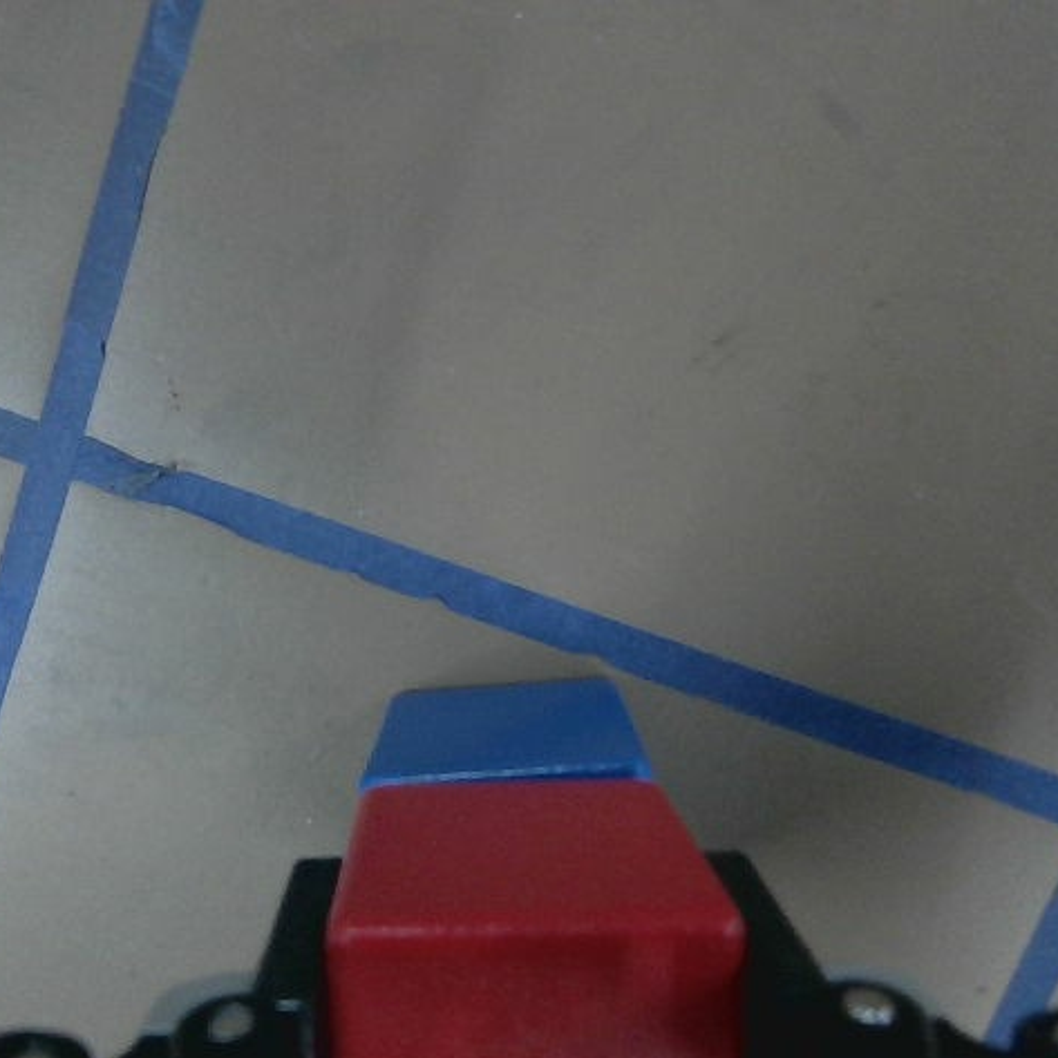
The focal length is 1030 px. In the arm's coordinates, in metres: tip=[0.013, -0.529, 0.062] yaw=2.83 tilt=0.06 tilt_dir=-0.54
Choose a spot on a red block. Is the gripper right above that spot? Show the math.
Red block: at (522, 927)
Spot straight below the gripper: (519, 918)
Gap right in the image ≈ 0.000 m
Gap up in the image ≈ 0.015 m
Image right, in the arm's axes = (cos(yaw), sin(yaw)) = (cos(2.83), sin(2.83)) = (-0.952, 0.307)
Image up, in the arm's axes = (-sin(yaw), cos(yaw)) = (-0.307, -0.952)
Move = gap right * image right + gap up * image up = 0.000 * (-0.952, 0.307) + 0.015 * (-0.307, -0.952) = (-0.005, -0.014) m
Goal = tip + move = (0.013, -0.529) + (-0.005, -0.014) = (0.008, -0.543) m
Distance to move = sqrt((-0.005)^2 + (-0.014)^2) = 0.015 m
Lined up (within 0.02 m)? 0.015 < 0.02, so yes
